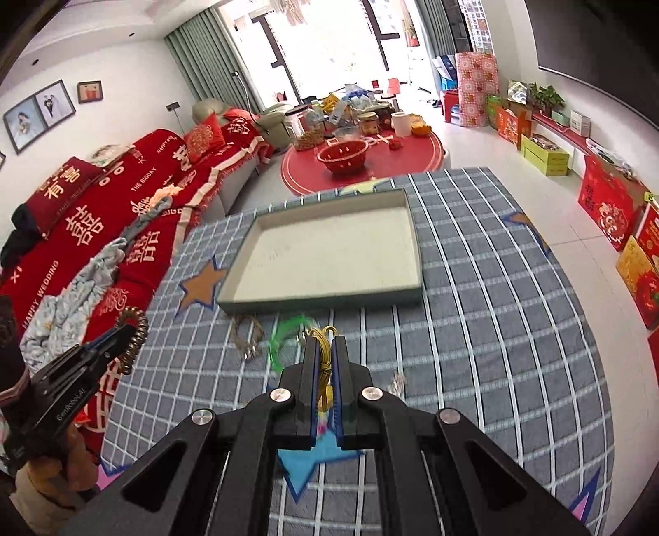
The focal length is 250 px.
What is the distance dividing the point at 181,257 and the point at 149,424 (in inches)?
16.14

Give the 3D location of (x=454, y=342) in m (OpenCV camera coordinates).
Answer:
(0.144, 0.066, 0.244)

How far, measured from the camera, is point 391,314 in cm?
29.4

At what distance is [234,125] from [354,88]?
4.080 feet

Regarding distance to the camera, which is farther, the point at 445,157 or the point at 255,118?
the point at 255,118

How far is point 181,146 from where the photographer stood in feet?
6.072

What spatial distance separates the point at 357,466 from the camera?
19.5 centimetres

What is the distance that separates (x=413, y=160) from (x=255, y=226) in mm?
598

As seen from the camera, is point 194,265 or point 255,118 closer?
point 194,265

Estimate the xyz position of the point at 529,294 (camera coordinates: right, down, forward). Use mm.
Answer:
(257, 15, 238)

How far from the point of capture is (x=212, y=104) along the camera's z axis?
2.104 m

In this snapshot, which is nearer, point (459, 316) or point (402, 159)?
point (459, 316)

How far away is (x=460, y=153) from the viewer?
4.989 feet

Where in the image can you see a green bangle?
[288, 334]

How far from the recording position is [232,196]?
169.4 cm

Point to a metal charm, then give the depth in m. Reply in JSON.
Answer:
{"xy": [247, 336], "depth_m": 0.342}

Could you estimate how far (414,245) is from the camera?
0.335 m

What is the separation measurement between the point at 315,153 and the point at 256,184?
1.275 m

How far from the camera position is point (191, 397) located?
0.988 ft
